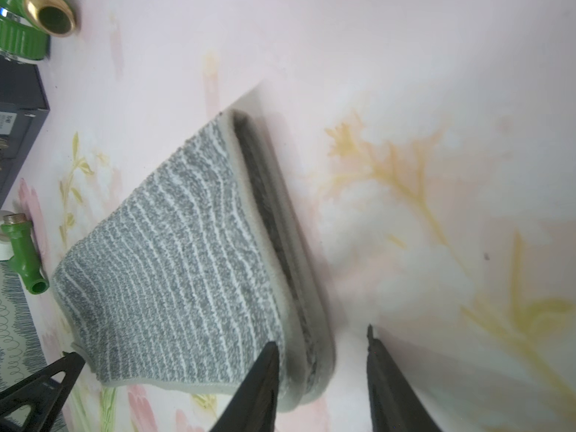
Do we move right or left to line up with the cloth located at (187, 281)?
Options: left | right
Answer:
left
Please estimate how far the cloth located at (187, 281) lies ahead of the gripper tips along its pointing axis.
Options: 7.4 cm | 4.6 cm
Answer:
4.6 cm
